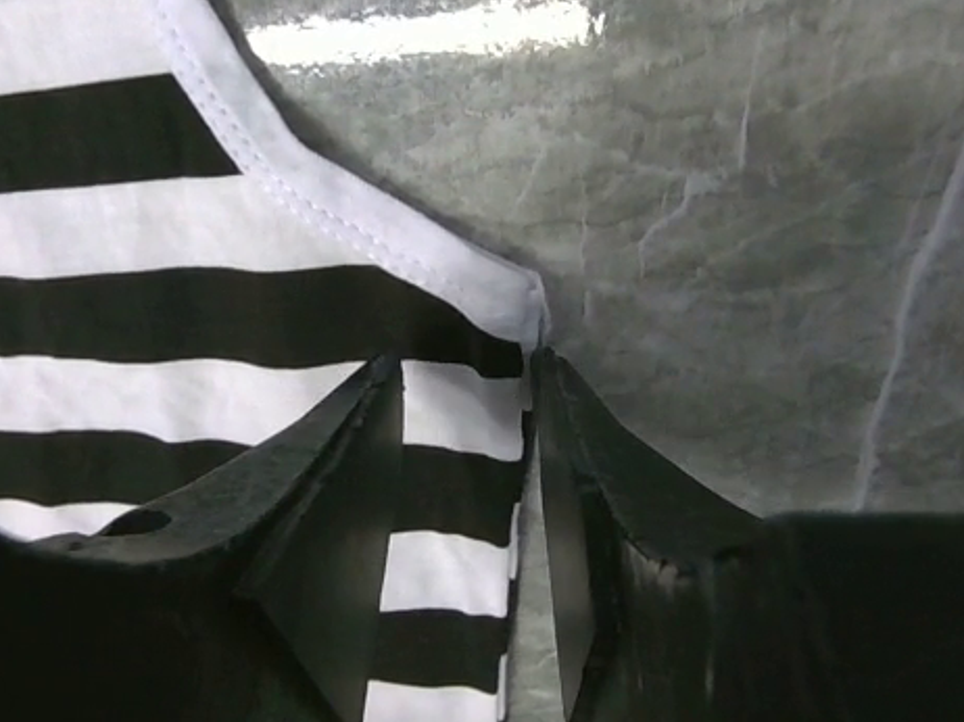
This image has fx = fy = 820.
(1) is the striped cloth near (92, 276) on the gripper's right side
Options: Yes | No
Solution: No
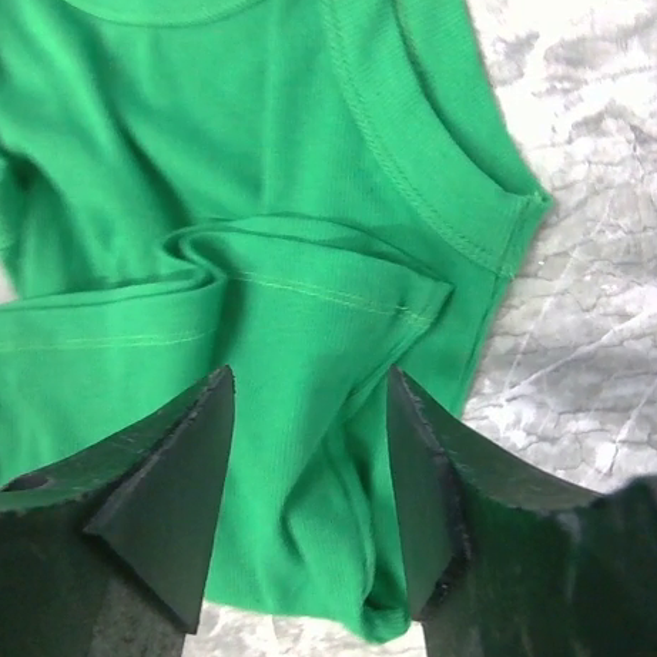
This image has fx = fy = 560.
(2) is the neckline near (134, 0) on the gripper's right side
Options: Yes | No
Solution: No
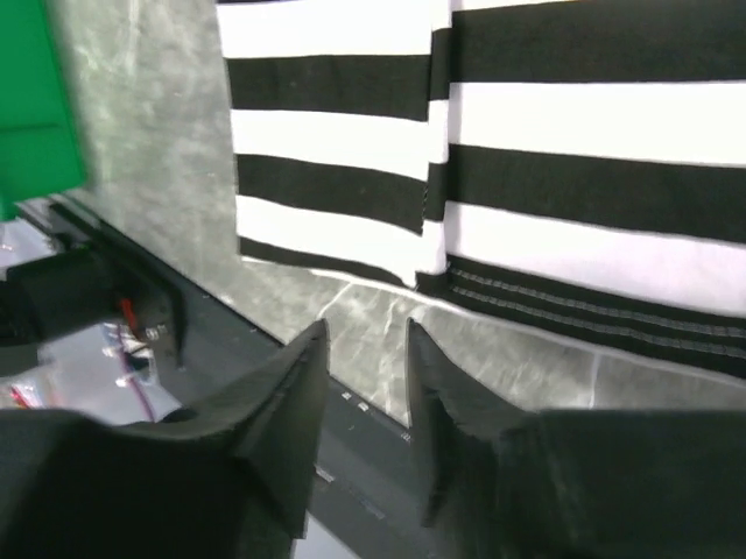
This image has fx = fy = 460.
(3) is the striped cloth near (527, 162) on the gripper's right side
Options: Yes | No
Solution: Yes
